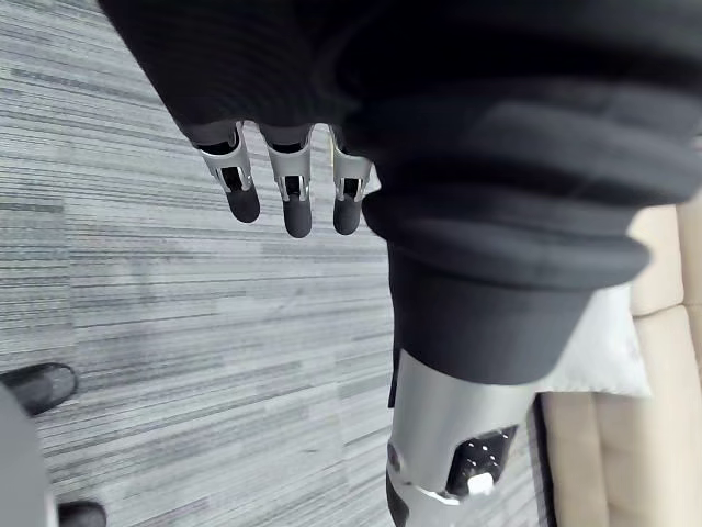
How far is the spot at column 407, row 270 from me, looking through this camera? Round it.
Approx. 7 cm.
Who's closer to the camera, the spot at column 380, row 215 or the spot at column 200, row 336?
The spot at column 380, row 215.
Range to the spot at column 615, row 505? Round it.
Approx. 110 cm.
Need depth of the spot at column 482, row 309 from the camera. Round it.
Approx. 6 cm.
The spot at column 430, row 320: less than 4 cm from camera?
No.
For this image, determine the depth of the spot at column 493, row 325. Round it.
Approx. 6 cm.
